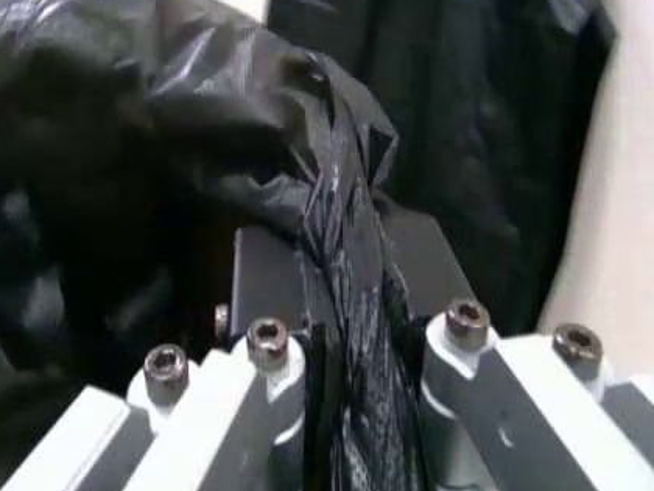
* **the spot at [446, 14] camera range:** 0.406 meters.
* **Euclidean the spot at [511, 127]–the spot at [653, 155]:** 0.095 meters.
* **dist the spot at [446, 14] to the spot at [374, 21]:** 0.059 meters.
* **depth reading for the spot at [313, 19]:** 0.435 meters.
